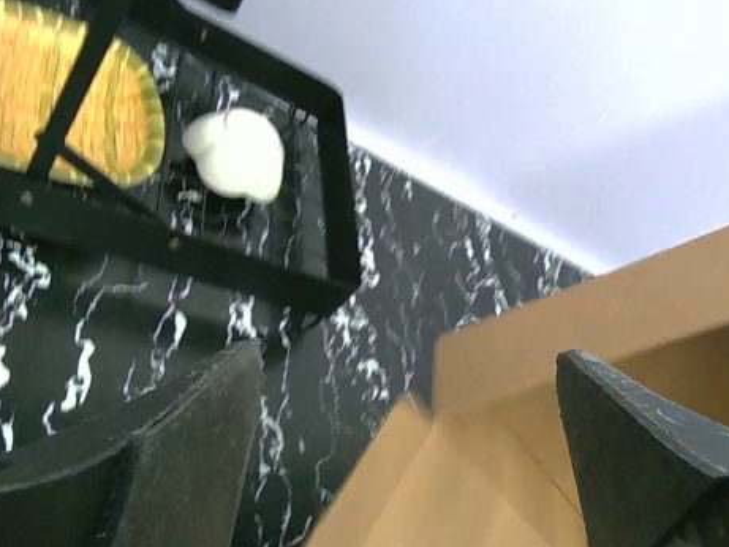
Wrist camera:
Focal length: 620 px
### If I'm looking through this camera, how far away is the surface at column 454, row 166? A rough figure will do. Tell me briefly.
The z-distance from the camera to the surface at column 454, row 166 is 84 centimetres.

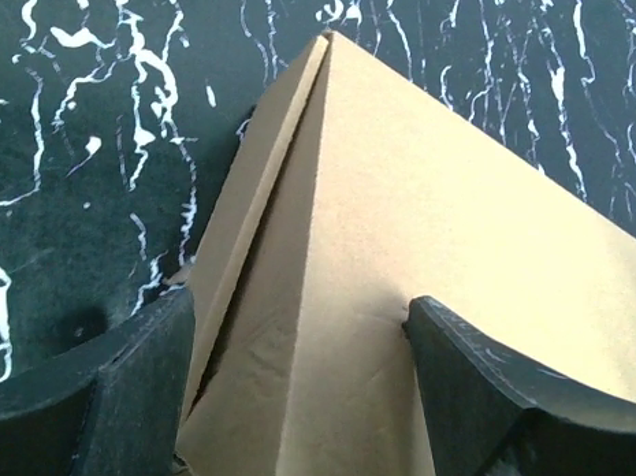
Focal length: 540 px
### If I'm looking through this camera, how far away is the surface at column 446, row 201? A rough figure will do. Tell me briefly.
The z-distance from the camera to the surface at column 446, row 201 is 19 centimetres.

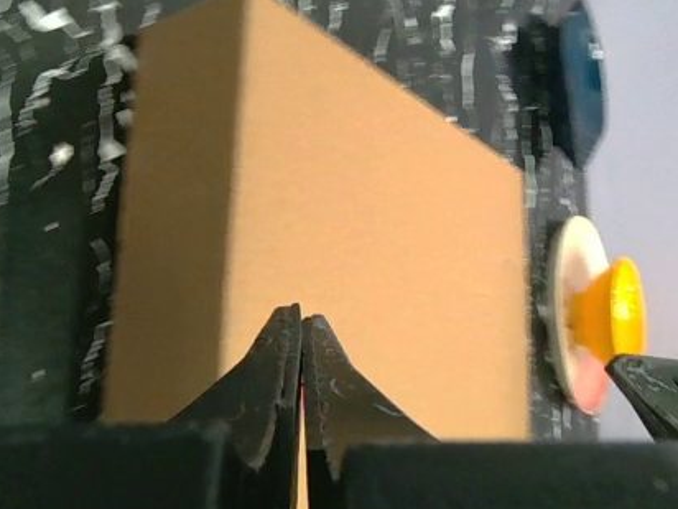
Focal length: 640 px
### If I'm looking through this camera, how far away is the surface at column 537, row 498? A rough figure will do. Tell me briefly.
The z-distance from the camera to the surface at column 537, row 498 is 4 centimetres.

